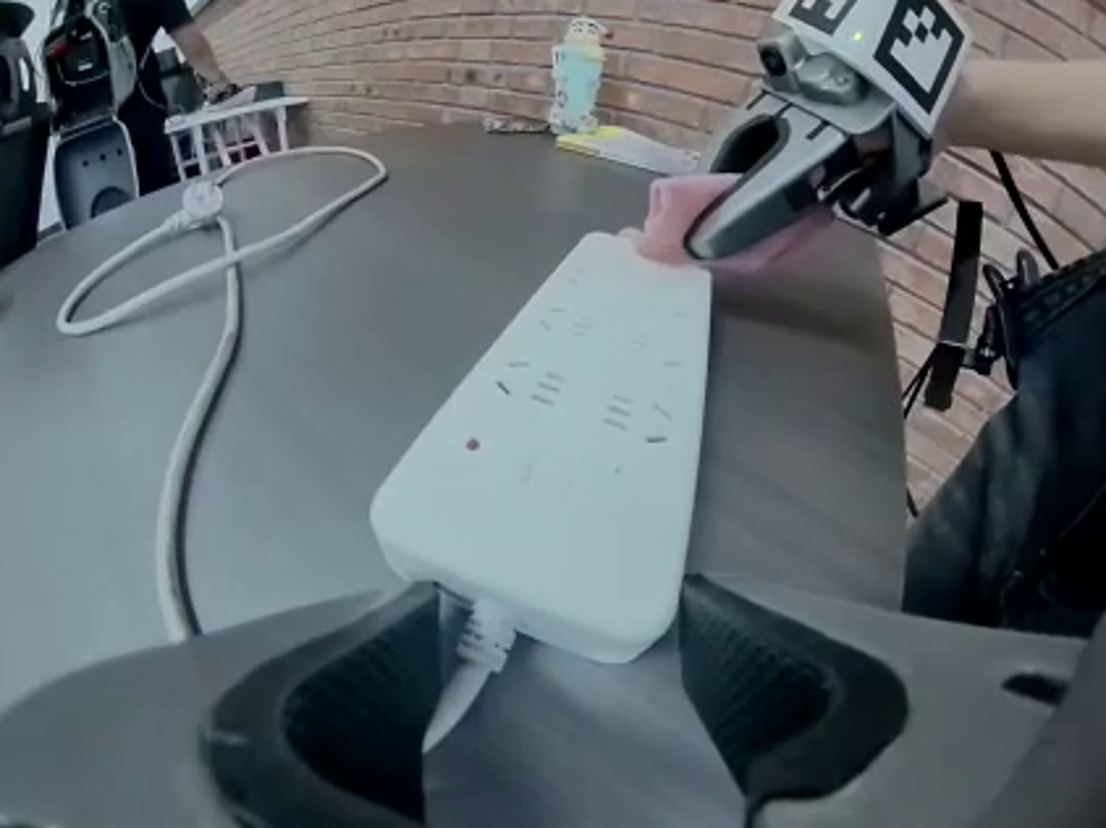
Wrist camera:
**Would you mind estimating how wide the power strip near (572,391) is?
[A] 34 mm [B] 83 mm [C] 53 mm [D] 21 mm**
B

